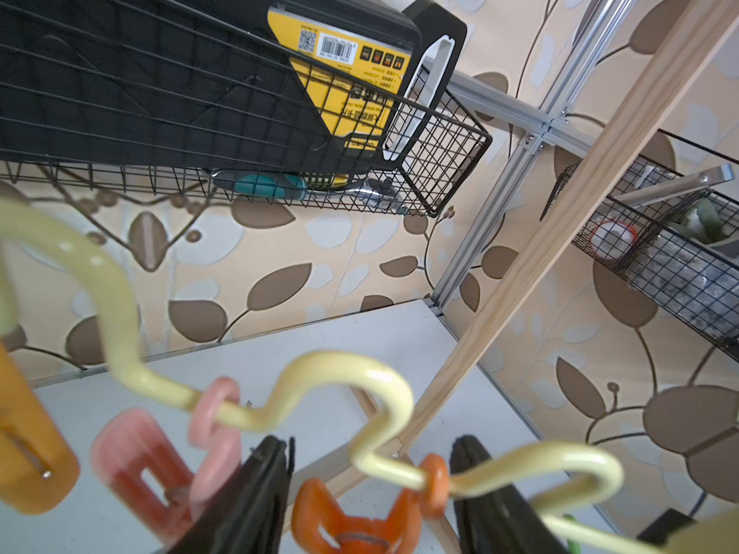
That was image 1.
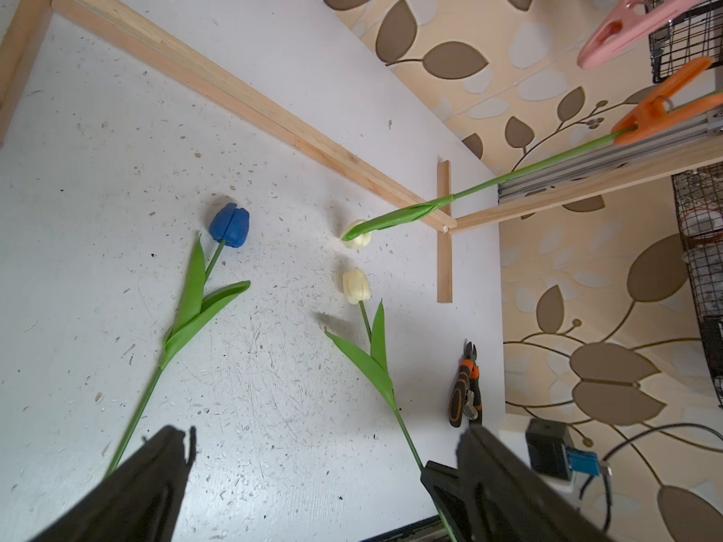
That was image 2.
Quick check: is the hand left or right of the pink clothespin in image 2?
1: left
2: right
1
